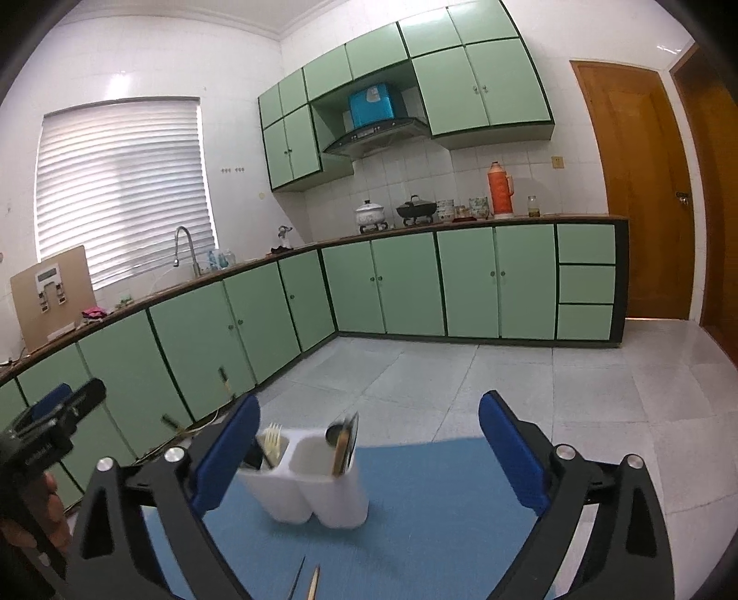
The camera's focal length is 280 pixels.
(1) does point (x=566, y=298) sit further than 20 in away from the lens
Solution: Yes.
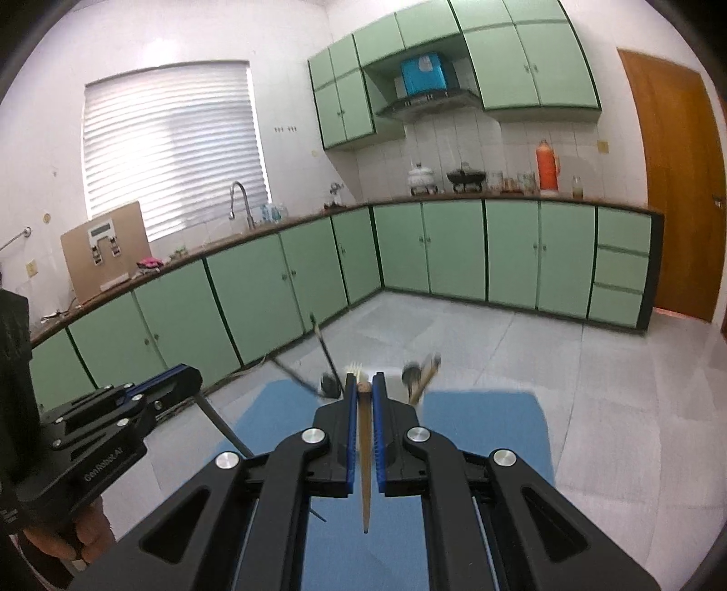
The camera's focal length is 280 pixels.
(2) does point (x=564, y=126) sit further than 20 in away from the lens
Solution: Yes.
